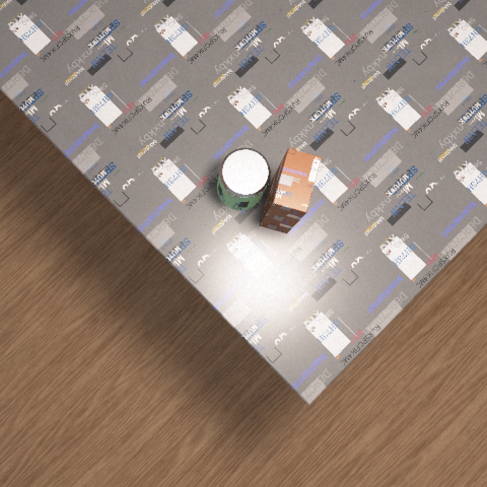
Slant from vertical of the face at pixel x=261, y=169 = 90°
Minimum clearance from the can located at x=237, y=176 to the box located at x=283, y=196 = 0.8 cm
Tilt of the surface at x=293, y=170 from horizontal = 0°
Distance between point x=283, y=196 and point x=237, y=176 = 10.4 cm
